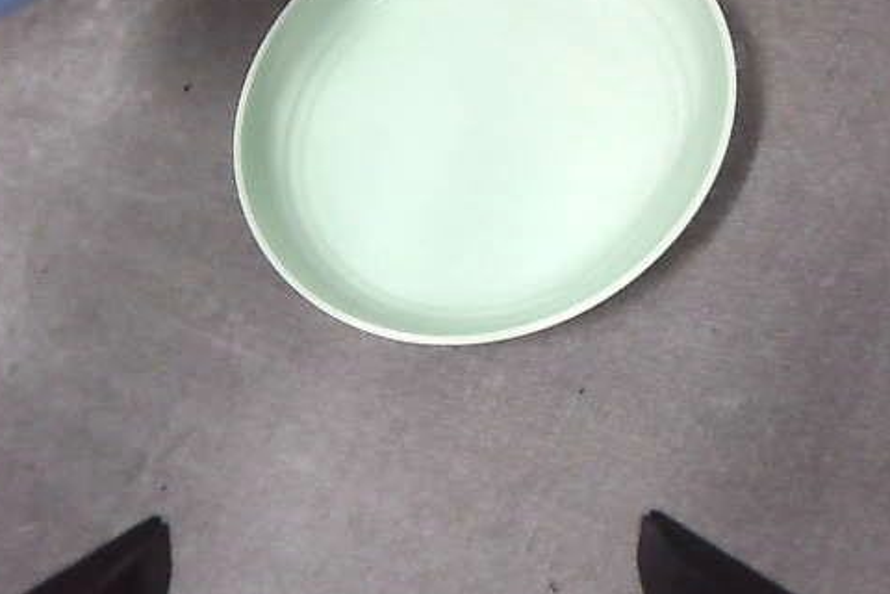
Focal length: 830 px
[INFO] jaw alignment to the green plate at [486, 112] (centimetres; positive means right and up): (3.5, 3.4)
[INFO] axial distance tip to the green plate (centimetres): 26.8
